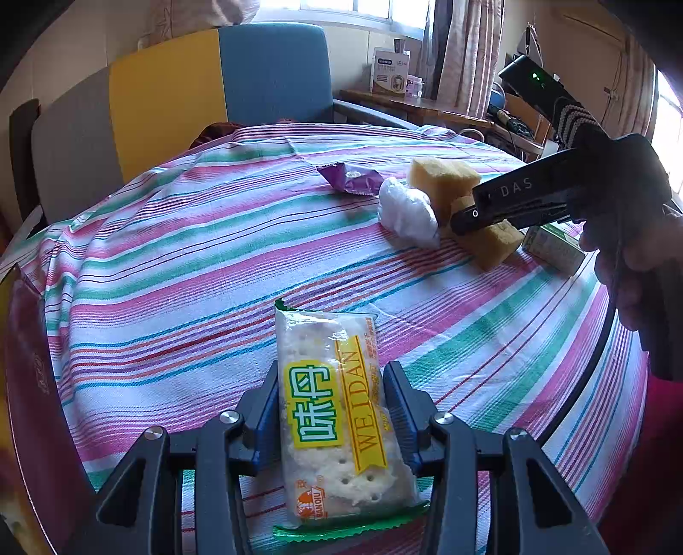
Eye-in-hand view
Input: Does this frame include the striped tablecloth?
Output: yep
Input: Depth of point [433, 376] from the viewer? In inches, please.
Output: Roughly 4.9in.
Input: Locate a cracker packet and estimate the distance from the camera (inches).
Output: [337, 410], 3.6in
